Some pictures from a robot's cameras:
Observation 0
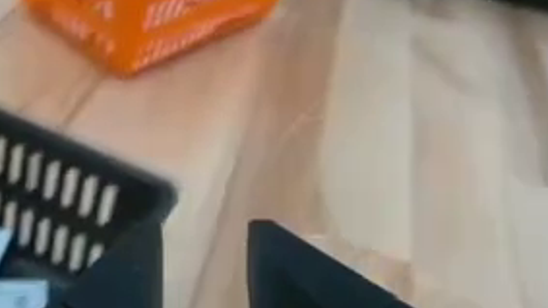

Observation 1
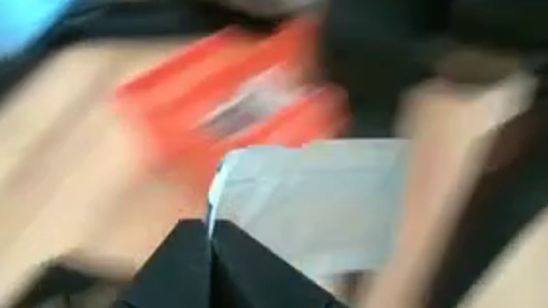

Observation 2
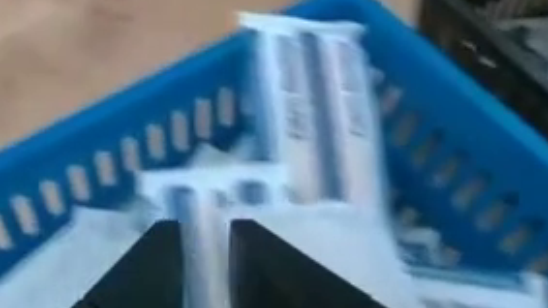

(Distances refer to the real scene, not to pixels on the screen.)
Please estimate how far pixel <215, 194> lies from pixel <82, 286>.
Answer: 0.04 m
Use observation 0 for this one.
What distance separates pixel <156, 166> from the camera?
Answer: 0.28 m
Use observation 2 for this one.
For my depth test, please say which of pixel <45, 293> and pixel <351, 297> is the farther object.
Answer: pixel <45, 293>
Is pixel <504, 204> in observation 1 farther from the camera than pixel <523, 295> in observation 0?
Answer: no
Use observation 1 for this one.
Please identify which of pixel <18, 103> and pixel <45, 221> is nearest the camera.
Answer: pixel <45, 221>
